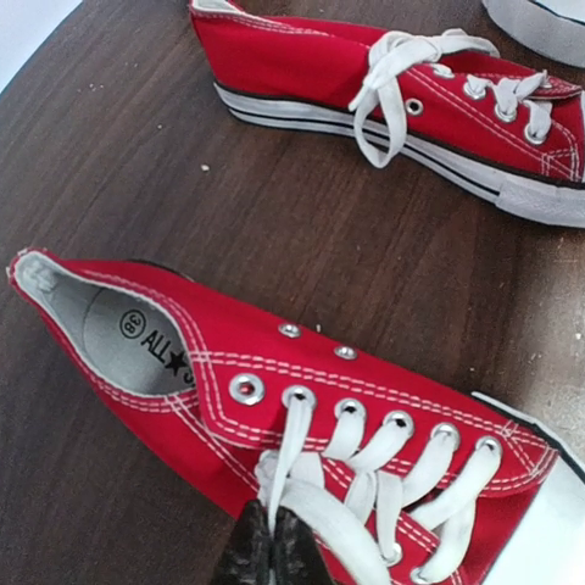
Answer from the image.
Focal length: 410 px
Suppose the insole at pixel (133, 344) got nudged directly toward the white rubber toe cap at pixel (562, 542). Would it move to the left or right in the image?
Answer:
Right
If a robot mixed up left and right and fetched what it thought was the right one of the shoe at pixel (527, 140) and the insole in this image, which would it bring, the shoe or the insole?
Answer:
The insole
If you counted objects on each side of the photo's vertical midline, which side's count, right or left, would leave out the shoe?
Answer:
Left
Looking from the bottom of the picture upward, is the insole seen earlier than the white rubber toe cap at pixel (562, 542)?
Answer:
No
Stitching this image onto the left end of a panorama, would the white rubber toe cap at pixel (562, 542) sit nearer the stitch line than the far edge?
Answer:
Yes
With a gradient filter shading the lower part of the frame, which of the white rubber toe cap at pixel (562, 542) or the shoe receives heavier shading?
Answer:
The white rubber toe cap
